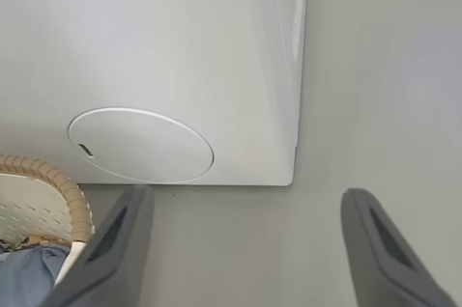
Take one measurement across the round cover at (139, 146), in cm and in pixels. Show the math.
Physical size ≈ 10.3 cm
Edge pixels: (68, 130), (213, 163)
Size in pixels = √((213 − 68)² + (163 − 130)²) = 149 px
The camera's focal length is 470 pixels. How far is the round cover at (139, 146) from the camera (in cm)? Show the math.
Depth = focal length × physical size / size in pixels = 470 × 10.3 / 149 = 32.5 cm
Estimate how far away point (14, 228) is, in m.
0.343
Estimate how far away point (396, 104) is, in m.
0.405
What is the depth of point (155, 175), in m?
0.365
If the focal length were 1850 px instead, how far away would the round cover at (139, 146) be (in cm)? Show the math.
Depth = focal length × physical size / size in pixels = 1850 × 10.3 / 149 = 127.9 cm
